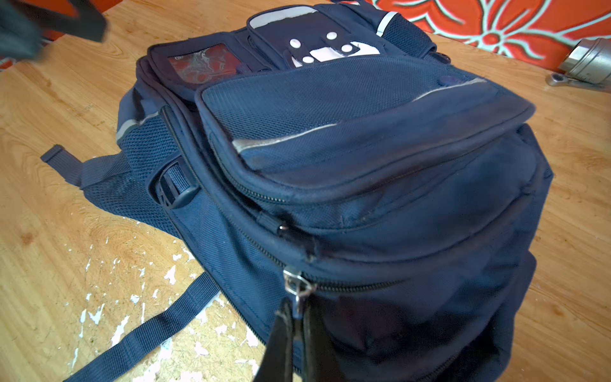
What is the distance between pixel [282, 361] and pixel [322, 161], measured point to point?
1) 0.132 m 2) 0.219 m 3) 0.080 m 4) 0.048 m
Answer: 3
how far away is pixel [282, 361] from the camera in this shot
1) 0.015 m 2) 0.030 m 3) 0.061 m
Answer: 3
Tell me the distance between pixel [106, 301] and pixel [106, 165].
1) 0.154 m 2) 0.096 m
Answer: 1
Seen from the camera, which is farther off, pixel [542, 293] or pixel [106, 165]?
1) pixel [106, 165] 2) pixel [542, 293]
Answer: 1
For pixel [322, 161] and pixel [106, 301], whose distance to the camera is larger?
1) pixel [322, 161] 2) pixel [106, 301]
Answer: 2
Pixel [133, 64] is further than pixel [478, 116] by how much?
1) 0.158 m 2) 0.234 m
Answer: 2
